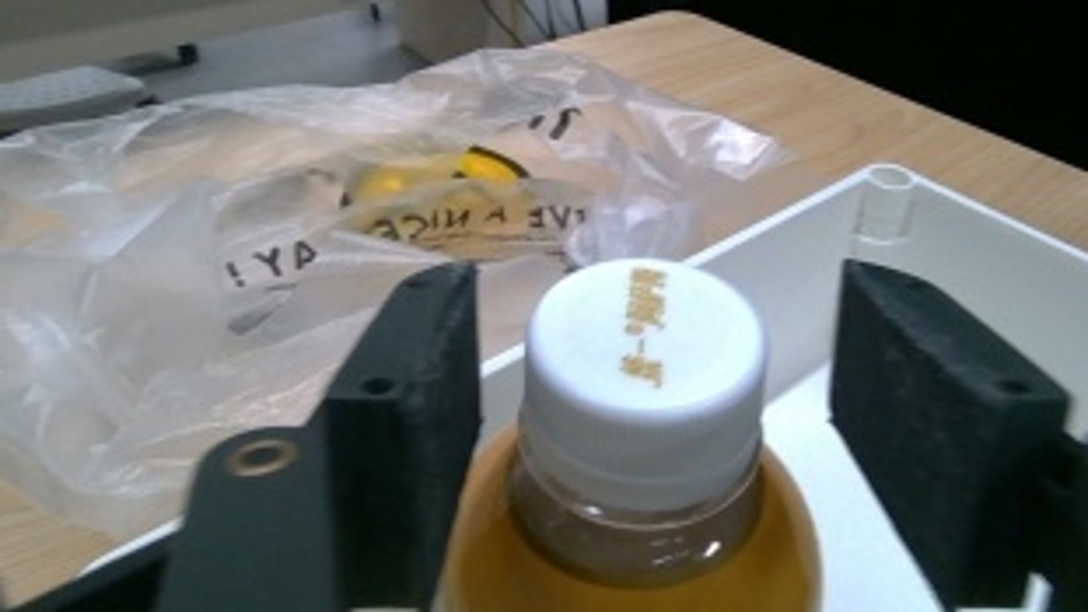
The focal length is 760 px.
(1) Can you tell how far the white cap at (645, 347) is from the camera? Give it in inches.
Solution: 3.0 inches
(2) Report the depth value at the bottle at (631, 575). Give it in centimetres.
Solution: 8.0 centimetres
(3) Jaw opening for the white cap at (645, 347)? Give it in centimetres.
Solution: 2.3 centimetres
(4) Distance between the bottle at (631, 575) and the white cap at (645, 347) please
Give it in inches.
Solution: 1.0 inches
